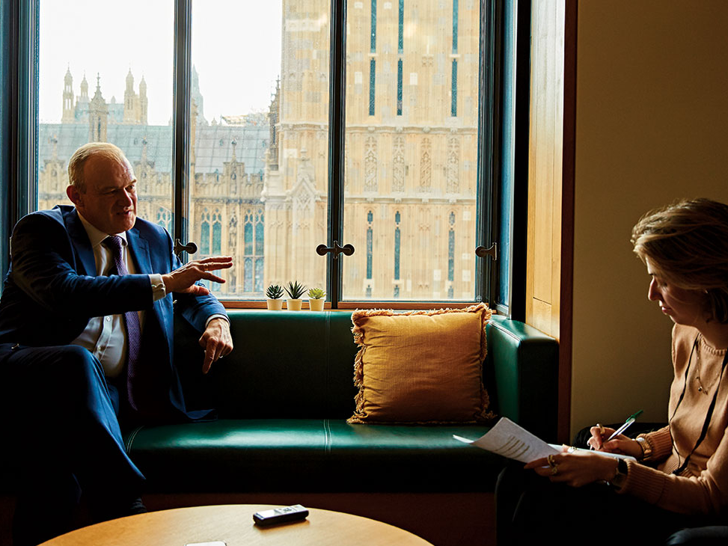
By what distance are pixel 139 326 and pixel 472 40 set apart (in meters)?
1.97

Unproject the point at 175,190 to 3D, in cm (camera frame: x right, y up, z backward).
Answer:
(-84, 37, -331)

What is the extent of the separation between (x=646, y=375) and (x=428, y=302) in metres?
1.11

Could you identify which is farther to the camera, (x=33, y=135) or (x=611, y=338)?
(x=33, y=135)

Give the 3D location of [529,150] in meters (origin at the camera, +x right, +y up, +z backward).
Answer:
(0.69, 0.51, -3.10)

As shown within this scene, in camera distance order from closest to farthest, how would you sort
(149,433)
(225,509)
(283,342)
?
(225,509) → (149,433) → (283,342)

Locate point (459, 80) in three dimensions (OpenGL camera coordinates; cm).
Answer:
(44, 89, -341)

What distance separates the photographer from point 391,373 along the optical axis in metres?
2.78

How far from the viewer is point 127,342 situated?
2578mm

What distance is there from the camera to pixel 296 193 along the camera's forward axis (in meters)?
3.37

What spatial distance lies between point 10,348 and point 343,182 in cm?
160

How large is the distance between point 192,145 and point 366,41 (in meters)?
0.92

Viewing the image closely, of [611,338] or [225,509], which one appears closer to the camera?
[225,509]

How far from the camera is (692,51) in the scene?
2553 mm

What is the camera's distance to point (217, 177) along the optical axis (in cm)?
337

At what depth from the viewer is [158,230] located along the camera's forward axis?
2845mm

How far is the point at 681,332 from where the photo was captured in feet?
6.05

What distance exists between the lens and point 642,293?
101 inches

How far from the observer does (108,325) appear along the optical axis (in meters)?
2.53

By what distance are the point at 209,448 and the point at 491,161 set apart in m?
1.83

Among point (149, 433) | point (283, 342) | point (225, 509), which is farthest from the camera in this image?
point (283, 342)

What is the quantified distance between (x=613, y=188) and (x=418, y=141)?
108 cm

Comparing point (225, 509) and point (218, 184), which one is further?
point (218, 184)
